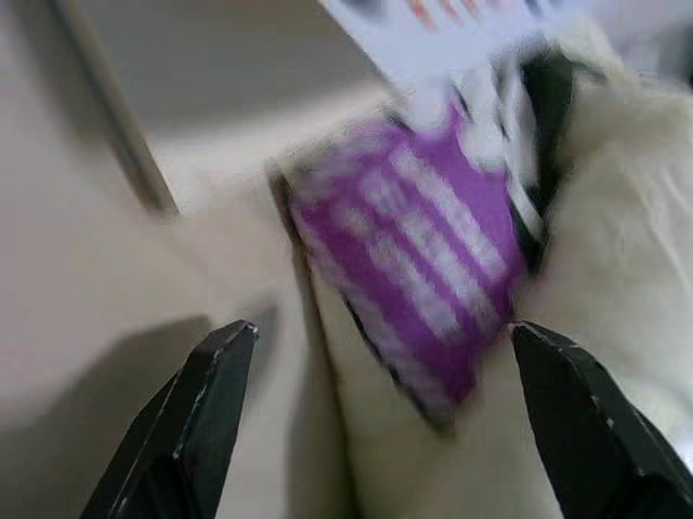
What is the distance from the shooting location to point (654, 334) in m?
0.150

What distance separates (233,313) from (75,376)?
51 mm

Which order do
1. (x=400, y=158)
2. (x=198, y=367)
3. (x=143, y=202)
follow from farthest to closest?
(x=400, y=158) → (x=143, y=202) → (x=198, y=367)

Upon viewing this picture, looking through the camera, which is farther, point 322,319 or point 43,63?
point 322,319

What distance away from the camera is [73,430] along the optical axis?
0.318 feet

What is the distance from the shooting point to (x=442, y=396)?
0.181m

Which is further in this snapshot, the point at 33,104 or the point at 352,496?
the point at 352,496

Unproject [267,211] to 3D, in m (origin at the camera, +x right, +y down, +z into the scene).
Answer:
(-0.031, -0.018, 0.170)

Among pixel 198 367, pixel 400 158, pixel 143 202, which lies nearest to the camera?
pixel 198 367

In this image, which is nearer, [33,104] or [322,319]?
[33,104]

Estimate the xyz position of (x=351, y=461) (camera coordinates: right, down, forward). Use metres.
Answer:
(0.001, 0.094, 0.205)

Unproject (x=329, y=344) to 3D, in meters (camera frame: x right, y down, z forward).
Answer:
(-0.009, 0.038, 0.198)

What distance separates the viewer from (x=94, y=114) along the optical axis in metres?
0.107

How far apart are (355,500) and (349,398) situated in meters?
0.049

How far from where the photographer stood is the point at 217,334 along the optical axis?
0.097 metres

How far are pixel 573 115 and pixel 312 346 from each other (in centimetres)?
17.6

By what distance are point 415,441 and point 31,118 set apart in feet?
0.569

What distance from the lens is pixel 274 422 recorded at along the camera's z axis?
6.18 inches

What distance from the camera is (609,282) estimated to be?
0.161m

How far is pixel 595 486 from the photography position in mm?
75

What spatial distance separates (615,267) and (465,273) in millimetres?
55

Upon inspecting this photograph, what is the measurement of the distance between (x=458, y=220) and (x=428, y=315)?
0.040m

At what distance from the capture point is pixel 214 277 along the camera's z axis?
0.136m
